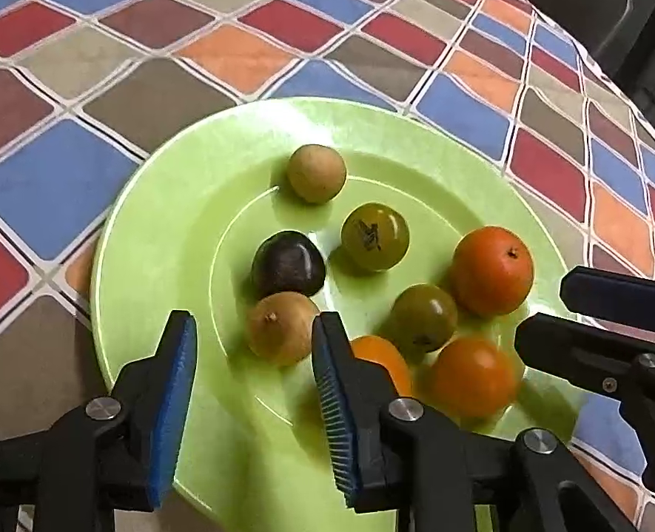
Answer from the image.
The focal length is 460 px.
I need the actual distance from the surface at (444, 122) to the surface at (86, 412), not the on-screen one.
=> 28.3 centimetres
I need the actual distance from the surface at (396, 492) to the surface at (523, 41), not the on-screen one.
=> 52.9 centimetres
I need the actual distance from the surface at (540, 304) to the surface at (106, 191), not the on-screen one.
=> 21.5 centimetres
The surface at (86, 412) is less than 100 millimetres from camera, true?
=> yes
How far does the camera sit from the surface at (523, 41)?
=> 45.2 centimetres
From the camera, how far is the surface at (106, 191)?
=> 19.1 centimetres
